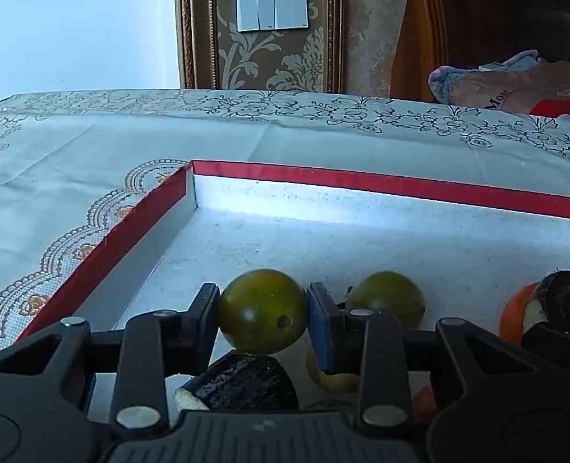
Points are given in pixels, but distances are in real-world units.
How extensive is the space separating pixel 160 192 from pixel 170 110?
0.920 feet

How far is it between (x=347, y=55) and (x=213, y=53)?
412 mm

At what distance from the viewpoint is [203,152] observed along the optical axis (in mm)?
366

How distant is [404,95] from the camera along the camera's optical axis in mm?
1118

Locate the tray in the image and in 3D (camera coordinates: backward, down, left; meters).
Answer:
(407, 187), at (-0.250, -0.026, -0.075)

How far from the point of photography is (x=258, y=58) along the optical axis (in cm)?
84.9

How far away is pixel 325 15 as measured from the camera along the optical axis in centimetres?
88.5

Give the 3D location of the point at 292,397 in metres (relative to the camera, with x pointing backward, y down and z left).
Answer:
(-0.132, 0.055, -0.003)

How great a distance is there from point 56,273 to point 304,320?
15.8cm

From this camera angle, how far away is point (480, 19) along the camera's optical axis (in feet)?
3.61

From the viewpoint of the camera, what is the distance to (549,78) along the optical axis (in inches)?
43.17

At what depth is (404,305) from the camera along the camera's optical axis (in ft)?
0.56

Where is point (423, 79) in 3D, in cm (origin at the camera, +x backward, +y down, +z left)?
(-104.9, -40.5, -38.2)

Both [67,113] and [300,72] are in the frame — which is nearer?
[67,113]

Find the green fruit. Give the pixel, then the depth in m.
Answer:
(262, 311), 0.141 m

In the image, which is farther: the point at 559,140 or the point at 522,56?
the point at 522,56

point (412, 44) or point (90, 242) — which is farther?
point (412, 44)

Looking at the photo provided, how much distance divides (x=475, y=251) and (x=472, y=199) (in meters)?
0.03

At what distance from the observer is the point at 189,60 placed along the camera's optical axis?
0.76m
